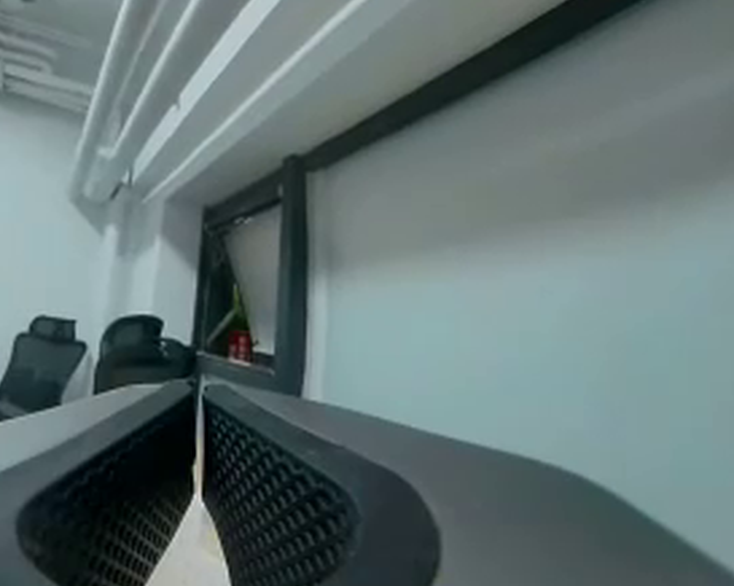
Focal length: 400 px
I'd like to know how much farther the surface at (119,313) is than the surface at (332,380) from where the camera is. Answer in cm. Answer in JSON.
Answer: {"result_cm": 91}
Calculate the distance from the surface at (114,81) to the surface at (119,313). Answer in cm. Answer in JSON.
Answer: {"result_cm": 170}
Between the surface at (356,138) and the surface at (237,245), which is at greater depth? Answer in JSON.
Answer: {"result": "surface at (237,245)"}
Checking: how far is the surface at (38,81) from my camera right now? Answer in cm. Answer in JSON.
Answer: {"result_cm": 201}
